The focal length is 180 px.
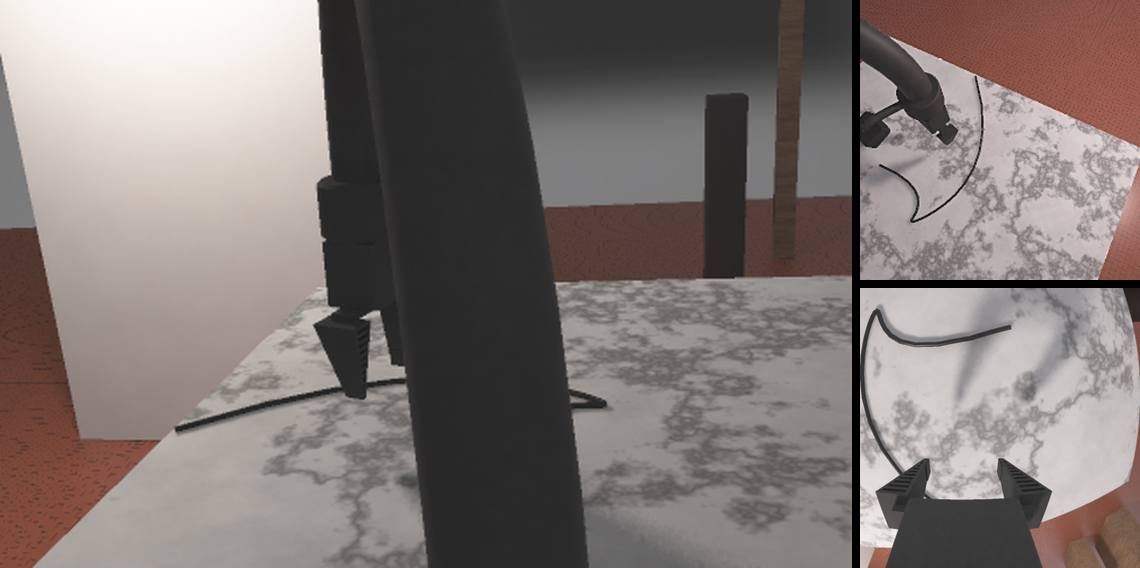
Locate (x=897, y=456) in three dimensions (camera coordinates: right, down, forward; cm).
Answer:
(-12.3, 3.5, 19.1)

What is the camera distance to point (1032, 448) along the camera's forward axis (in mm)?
222

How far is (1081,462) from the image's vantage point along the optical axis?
24.8 cm

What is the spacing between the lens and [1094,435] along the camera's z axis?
23.6cm

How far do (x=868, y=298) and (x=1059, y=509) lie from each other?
40.4 cm

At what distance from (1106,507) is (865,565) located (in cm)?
254.3

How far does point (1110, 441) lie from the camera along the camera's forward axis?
0.247 m

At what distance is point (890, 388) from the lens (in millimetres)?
162

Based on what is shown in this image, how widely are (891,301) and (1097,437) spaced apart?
30.9 cm

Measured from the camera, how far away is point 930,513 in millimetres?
77

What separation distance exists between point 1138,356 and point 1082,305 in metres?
1.416

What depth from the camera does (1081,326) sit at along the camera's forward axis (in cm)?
17.9

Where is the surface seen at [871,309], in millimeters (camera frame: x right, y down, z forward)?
(-130, -130, 126)

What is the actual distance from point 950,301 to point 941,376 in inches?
3.18

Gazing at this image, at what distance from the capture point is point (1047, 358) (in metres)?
0.186

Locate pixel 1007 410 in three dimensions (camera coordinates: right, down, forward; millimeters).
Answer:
(8, -19, 198)

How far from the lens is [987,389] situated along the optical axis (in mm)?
185
